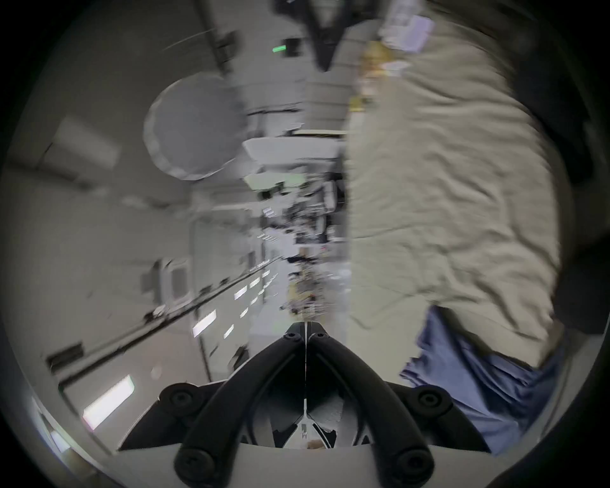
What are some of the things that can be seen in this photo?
There is a wide beige-green cloth-covered surface, a blue cloth, a pale round object, bright strip lights and a black gripper.

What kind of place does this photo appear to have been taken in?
It appears to be a large indoor room with long strip lights on the ceiling.

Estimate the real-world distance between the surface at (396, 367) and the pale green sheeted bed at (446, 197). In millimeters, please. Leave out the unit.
679

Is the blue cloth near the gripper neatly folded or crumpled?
Crumpled

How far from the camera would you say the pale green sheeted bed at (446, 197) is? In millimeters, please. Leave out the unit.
318

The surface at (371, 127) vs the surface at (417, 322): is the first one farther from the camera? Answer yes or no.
yes

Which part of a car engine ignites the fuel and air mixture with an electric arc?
The spark plug

